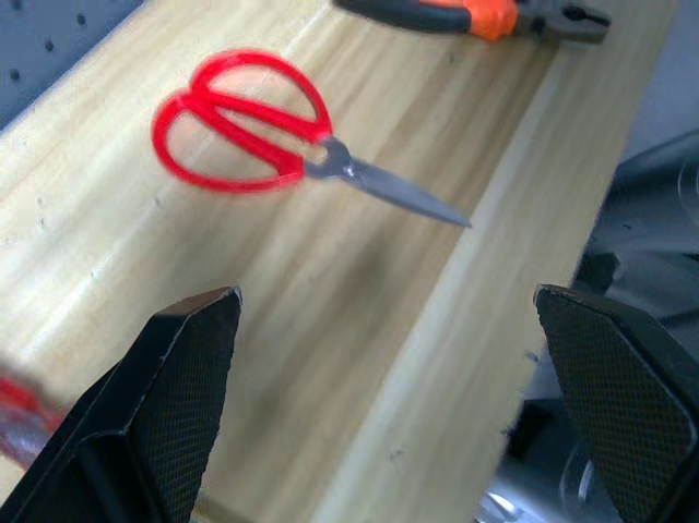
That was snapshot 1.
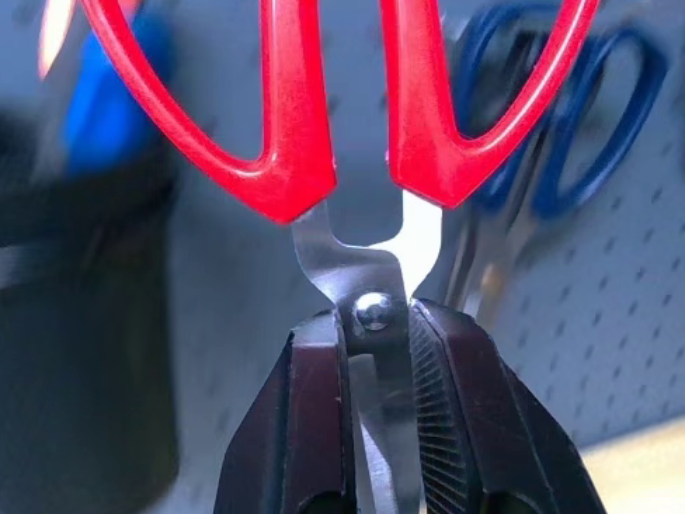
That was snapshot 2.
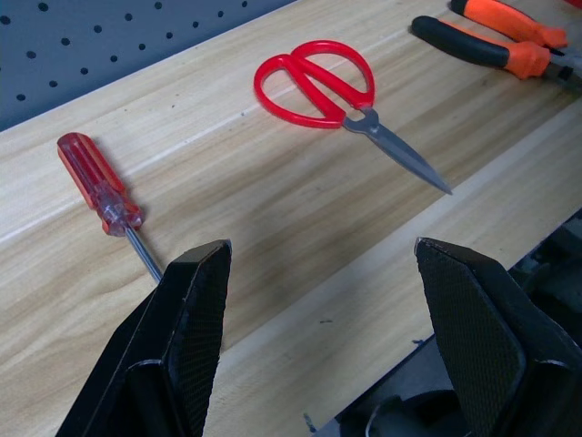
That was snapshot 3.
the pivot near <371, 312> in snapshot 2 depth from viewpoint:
101 mm
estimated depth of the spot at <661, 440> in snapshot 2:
377 mm
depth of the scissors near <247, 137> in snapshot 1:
218 mm
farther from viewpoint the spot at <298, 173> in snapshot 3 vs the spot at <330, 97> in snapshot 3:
the spot at <330, 97> in snapshot 3
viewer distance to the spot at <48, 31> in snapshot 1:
233 mm
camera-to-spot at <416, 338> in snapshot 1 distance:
180 mm
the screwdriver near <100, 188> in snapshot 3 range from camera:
211 mm
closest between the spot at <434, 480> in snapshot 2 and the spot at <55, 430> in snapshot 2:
the spot at <434, 480> in snapshot 2
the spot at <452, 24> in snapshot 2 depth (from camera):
222 mm
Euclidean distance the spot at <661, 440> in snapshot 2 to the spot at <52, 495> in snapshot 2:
378 mm
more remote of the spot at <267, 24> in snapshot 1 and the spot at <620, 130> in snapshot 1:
the spot at <267, 24> in snapshot 1
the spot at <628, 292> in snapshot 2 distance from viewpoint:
324 mm
